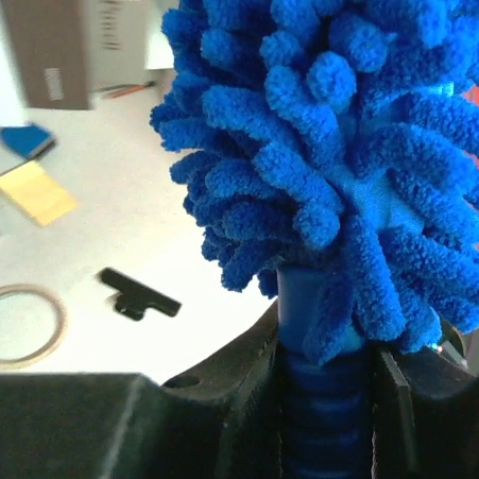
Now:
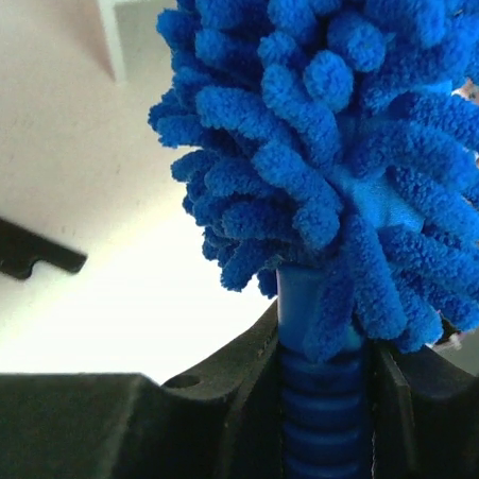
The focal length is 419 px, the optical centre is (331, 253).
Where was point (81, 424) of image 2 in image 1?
on the gripper
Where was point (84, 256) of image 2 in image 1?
[181, 305]
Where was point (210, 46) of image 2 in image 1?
moved
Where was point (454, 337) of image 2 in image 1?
hidden
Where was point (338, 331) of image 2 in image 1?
moved
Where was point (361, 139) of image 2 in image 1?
moved
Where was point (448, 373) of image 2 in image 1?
on the gripper
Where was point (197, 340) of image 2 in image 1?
hidden
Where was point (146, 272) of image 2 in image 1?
[223, 318]
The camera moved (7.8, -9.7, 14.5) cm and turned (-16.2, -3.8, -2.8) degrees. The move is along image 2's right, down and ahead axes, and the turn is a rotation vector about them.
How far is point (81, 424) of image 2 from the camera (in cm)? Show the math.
In image 1: it moves with the camera, so can't triangulate
Depth by eye ≈ 3.2 cm
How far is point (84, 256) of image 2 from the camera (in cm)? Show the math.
In image 1: (181, 305)
Lens distortion: small
With the camera's turn undone = (181, 305) rotated by (16.2, 3.8, 2.8) degrees = (211, 179)
Disparity in x = 211 - 84 = 127 px
Pixels from centre = 211 - 331 = -120 px
Depth = (focal length × move right - pixels from centre × move ahead) / disparity = (419 × 7.8 - (-120) × 14.5) / 127 = (3268.2 - (-1740)) / 127 = 5008.2 / 127 = 39.4 cm
